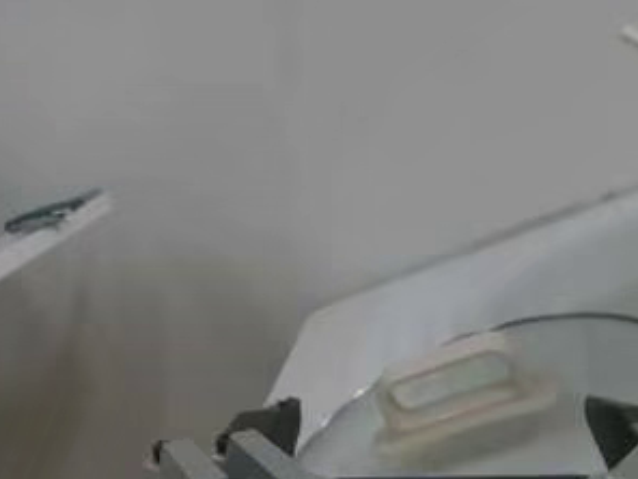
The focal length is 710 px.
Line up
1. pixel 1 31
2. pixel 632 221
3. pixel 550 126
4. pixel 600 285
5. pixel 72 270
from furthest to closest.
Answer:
1. pixel 72 270
2. pixel 1 31
3. pixel 550 126
4. pixel 632 221
5. pixel 600 285

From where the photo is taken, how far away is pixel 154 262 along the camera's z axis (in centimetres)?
84.0

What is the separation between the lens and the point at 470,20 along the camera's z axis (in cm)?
67.3

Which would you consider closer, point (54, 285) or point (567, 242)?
point (567, 242)

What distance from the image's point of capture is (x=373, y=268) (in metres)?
0.783

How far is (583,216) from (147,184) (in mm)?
466

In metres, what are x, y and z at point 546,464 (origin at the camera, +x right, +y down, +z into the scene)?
(0.124, 0.122, 0.373)

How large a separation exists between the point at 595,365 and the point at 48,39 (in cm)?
63.8

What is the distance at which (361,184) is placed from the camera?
29.71 inches

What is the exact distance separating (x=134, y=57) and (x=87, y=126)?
0.318 feet

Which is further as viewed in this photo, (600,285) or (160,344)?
(160,344)

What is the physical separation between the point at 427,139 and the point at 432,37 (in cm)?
10.0

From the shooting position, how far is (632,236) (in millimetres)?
591

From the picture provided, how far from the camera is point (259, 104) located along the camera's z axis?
74.9 cm

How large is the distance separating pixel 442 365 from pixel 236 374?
50.6 centimetres

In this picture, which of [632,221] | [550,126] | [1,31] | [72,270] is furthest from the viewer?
[72,270]

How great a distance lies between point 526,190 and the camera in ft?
2.349

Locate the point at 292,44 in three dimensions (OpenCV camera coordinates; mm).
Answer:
(-24, -194, 721)

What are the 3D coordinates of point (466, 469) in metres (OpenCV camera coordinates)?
(0.086, 0.132, 0.401)

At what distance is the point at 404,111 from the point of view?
2.353 ft

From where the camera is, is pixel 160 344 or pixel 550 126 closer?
pixel 550 126

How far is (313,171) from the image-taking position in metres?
0.761

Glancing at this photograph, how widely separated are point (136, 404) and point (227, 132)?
372 mm
